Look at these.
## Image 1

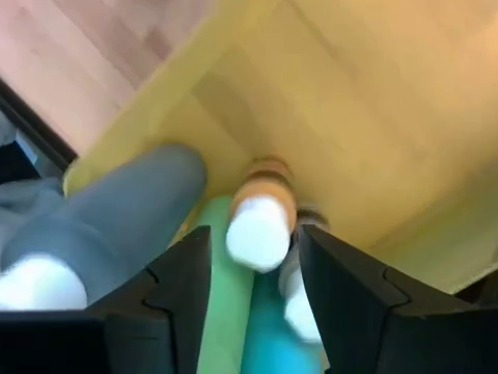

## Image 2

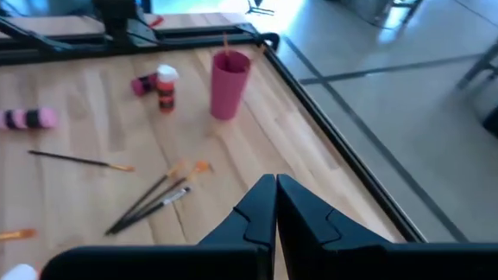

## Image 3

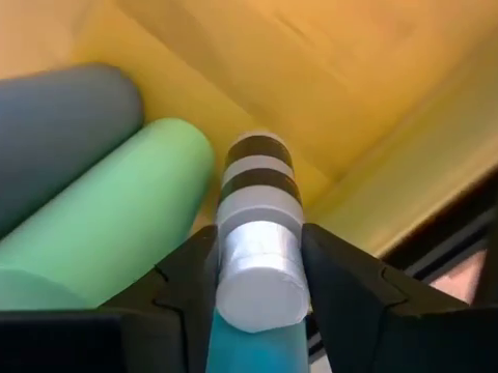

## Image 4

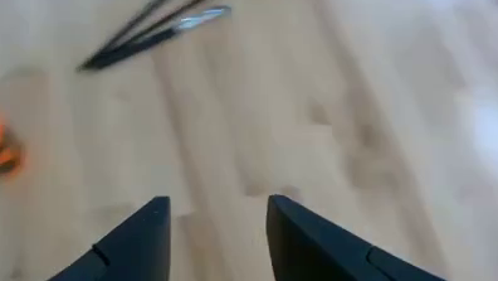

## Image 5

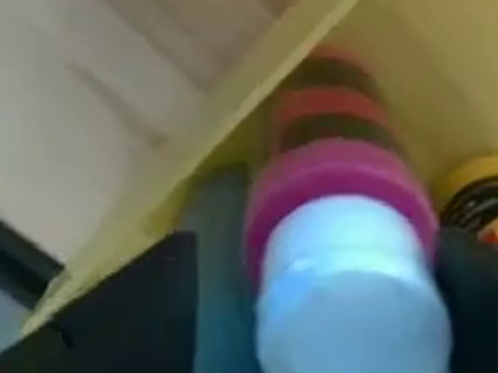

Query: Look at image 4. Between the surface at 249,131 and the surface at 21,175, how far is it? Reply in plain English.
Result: It comes to 18.3cm.
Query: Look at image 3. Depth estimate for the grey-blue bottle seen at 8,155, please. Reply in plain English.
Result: 9.3cm from the camera.
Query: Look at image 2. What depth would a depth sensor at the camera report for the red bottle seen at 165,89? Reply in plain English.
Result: Close to 53.9cm.
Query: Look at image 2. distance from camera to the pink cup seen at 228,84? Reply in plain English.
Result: Its depth is about 52.5cm.
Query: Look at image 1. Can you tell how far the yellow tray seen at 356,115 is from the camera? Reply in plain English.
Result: Approximately 21.9cm.
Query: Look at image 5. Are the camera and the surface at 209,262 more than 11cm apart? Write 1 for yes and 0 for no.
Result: 1
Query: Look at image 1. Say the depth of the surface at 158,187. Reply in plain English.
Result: About 16.5cm.
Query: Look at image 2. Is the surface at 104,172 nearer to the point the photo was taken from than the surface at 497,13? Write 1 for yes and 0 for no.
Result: 1
